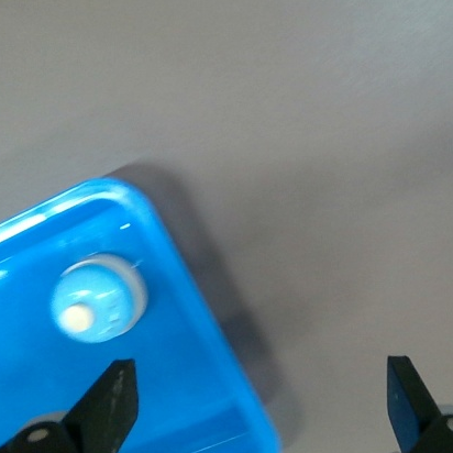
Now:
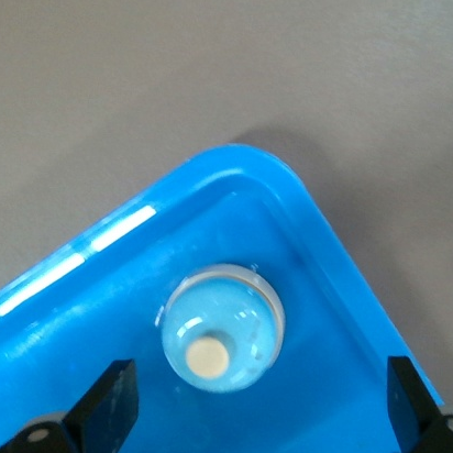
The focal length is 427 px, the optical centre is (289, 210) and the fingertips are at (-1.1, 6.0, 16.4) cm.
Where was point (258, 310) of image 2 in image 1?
[120, 293]
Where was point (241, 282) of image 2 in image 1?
[113, 271]
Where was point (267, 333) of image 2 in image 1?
[125, 307]
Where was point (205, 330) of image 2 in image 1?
[77, 301]
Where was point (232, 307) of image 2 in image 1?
[100, 288]
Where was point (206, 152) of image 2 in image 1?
[85, 184]
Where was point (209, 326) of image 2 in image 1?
[80, 299]
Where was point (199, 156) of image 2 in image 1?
[80, 186]
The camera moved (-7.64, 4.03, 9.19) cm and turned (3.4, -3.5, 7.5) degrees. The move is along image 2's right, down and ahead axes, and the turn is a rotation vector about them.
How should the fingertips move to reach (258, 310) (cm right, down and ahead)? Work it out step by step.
In image 1: (120, 293)
Lens distortion: small
Without the rotation = (120, 293) rotated by (-3.4, 3.5, -7.5) degrees = (161, 337)
Shift in x = 161 - 258 = -97 px
Pixels from centre = 161 - 289 = -128 px
Depth = (focal length * move right - pixels from centre * move ahead) / shift = (427 * (-7.64) - (-128) * 9.19) / (-97) = (-3262.28 - (-1176.32)) / (-97) = -2085.96 / (-97) = 21.5 cm
Right of the camera = (x - centre x) * depth / focal length = (258 - 289) * 21.5 / 427 = -1.6 cm
Down from the camera = (y - centre y) * depth / focal length = (310 - 210) * 21.5 / 427 = 5.0 cm
Offset = (right, down, depth) - fingertips = (-1.6, 5.0, 21.5) - (-1.1, 6.0, 16.4) = (-0.5, -1.0, 5.1) cm
Between the fingers? no
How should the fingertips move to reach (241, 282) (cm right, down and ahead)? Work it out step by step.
In image 1: (113, 271)
Lens distortion: small
Without the rotation = (113, 271) rotated by (-3.4, 3.5, -7.5) degrees = (152, 316)
Shift in x = 152 - 241 = -89 px
Pixels from centre = 152 - 289 = -137 px
Depth = (focal length * move right - pixels from centre * move ahead) / shift = (427 * (-7.64) - (-137) * 9.19) / (-89) = (-3262.28 - (-1259.03)) / (-89) = -2003.25 / (-89) = 22.5 cm
Right of the camera = (x - centre x) * depth / focal length = (241 - 289) * 22.5 / 427 = -2.5 cm
Down from the camera = (y - centre y) * depth / focal length = (282 - 210) * 22.5 / 427 = 3.8 cm
Offset = (right, down, depth) - fingertips = (-2.5, 3.8, 22.5) - (-1.1, 6.0, 16.4) = (-1.4, -2.2, 6.1) cm
Between the fingers? no
